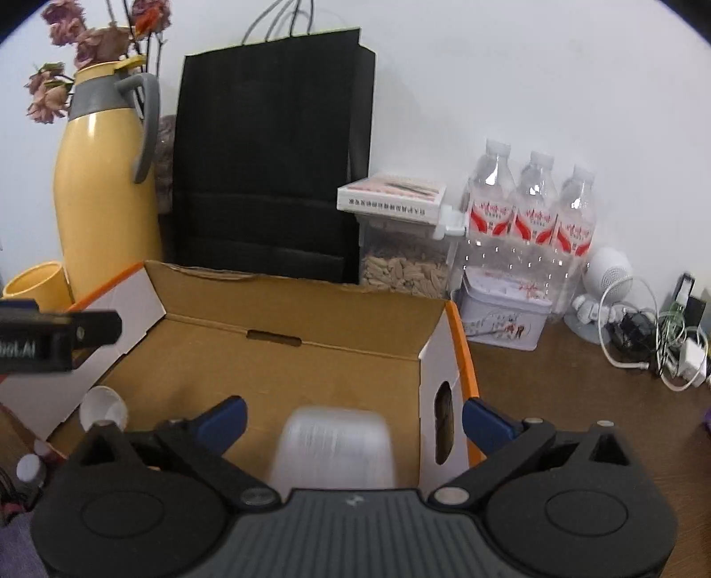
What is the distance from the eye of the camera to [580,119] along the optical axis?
1.014 feet

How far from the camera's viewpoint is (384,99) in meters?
0.37

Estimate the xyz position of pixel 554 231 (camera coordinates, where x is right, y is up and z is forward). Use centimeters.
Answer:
(25.5, 11.5, 35.9)

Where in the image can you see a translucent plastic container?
[333,449]

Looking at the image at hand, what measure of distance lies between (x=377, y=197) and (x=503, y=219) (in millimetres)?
180

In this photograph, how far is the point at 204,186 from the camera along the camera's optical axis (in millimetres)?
367

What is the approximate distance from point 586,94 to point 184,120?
0.54 meters

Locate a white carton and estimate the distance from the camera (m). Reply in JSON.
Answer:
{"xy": [393, 196], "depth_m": 0.285}

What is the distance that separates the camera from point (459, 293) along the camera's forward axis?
368 mm

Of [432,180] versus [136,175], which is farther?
[432,180]

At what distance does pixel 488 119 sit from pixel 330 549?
463mm

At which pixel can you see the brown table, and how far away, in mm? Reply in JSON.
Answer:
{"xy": [556, 400], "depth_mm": 278}

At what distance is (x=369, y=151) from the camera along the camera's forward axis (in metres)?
0.40

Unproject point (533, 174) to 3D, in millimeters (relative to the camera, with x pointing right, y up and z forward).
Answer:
(229, 188, 352)

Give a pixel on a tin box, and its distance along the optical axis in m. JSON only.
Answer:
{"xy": [505, 318], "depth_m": 0.337}

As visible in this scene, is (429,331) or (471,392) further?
(429,331)

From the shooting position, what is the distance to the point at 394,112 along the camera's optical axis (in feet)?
1.23

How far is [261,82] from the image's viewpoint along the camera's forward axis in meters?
0.29

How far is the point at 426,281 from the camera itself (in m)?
0.35

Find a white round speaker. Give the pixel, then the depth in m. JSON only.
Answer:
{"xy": [607, 271], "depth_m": 0.343}

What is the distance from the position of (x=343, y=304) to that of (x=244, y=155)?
22.2cm

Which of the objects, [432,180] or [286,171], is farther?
[432,180]
